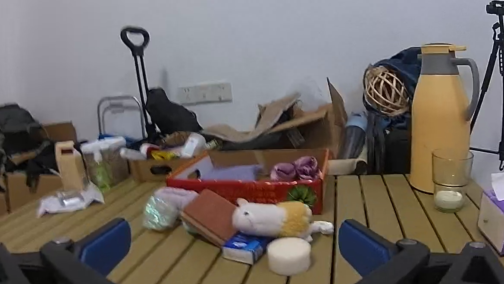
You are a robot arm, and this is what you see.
Query: If this photo were printed on thin paper and viewed from the front, which side would the yellow jug be on, left or right?
Result: right
Query: Asked which side of the yellow jug the blue tissue pack is on, which answer would be the truth, right or left?
Result: left
